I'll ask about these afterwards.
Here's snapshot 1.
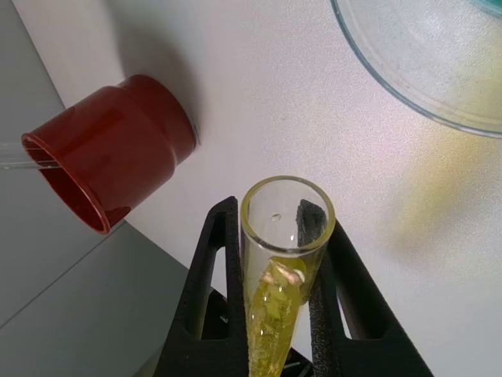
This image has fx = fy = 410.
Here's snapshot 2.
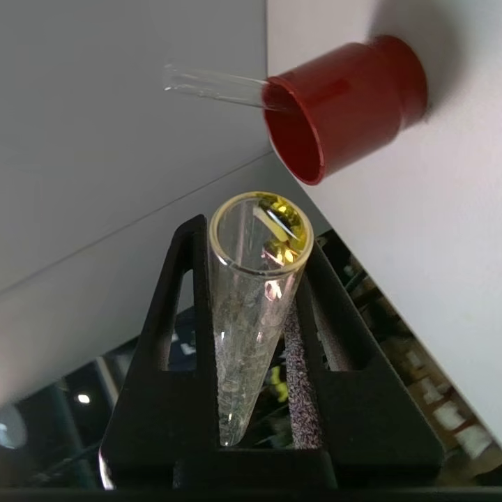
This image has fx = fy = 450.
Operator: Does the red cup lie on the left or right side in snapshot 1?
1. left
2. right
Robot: 1
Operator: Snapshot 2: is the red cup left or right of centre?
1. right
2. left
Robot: 1
